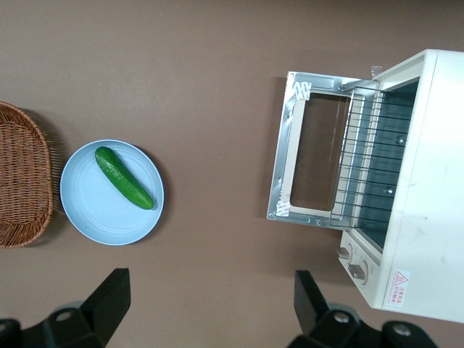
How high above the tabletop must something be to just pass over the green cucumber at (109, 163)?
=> 44 mm
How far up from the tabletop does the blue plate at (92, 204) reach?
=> 23 mm
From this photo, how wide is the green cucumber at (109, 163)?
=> 39 mm
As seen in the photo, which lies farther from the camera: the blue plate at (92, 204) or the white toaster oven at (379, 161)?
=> The blue plate
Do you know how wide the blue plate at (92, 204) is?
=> 223 mm
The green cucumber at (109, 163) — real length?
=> 160 mm
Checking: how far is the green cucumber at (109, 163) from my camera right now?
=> 564 mm
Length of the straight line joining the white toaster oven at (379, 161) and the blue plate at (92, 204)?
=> 597 mm
